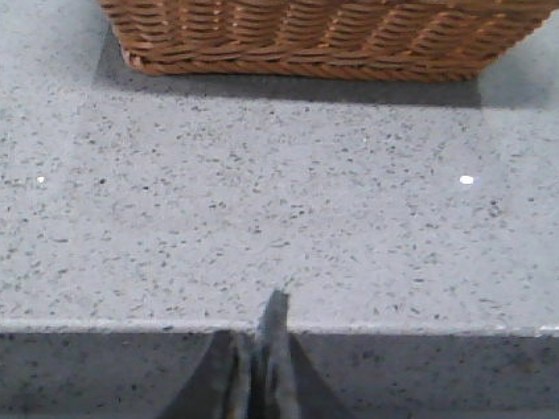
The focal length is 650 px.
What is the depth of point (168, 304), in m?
0.186
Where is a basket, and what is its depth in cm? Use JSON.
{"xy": [193, 8], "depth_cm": 26.5}
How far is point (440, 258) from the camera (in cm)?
21.3
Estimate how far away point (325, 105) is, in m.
0.292
